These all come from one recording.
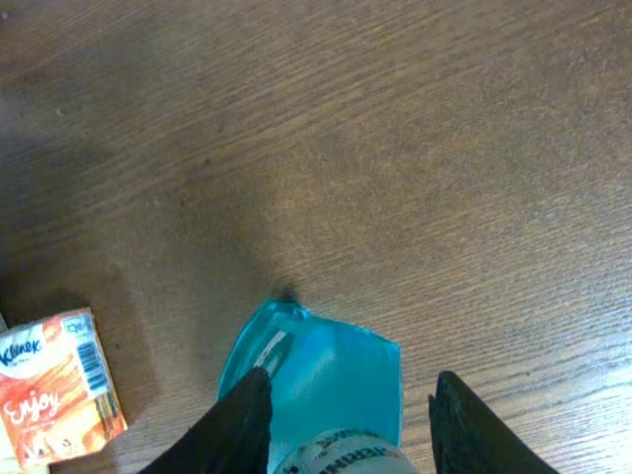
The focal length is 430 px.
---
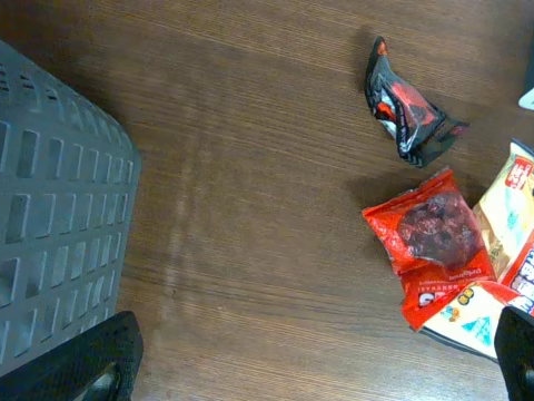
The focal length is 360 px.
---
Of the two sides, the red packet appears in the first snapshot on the left.
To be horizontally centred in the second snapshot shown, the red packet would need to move left.
